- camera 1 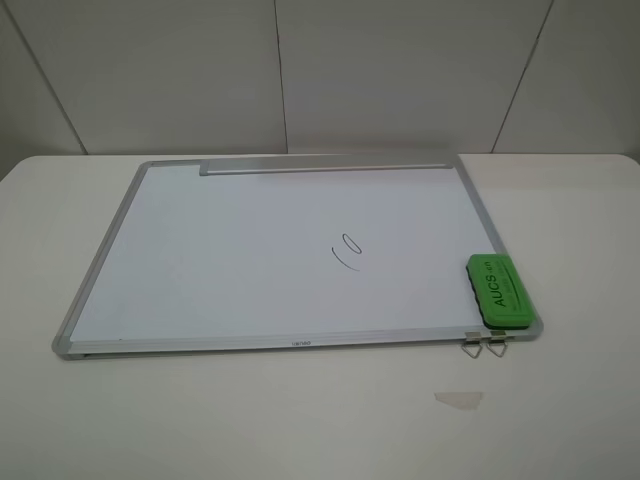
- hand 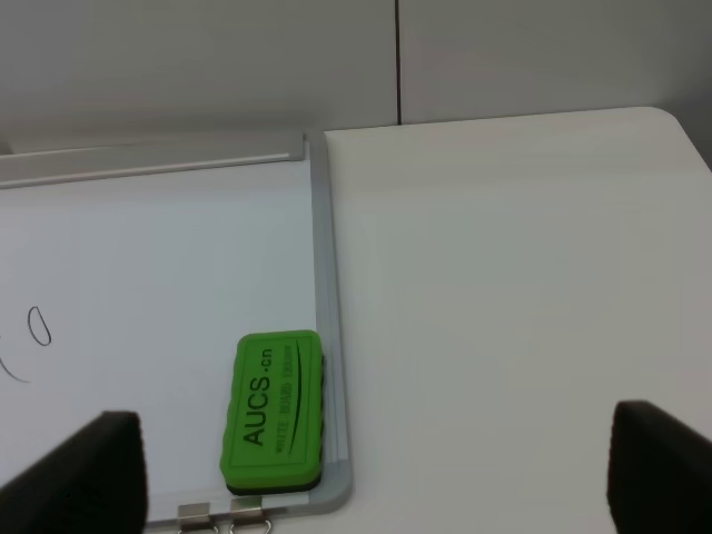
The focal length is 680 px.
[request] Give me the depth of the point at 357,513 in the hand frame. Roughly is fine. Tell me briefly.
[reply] The depth is 16 in.
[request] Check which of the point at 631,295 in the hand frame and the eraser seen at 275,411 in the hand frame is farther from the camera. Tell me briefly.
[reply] Probably the point at 631,295 in the hand frame.
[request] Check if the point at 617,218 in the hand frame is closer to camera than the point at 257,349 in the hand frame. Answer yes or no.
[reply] No.
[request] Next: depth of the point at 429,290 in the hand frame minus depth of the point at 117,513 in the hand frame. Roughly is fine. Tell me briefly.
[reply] It's 16 in farther away.
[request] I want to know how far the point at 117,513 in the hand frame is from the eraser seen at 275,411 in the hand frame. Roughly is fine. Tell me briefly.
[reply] roughly 12 in
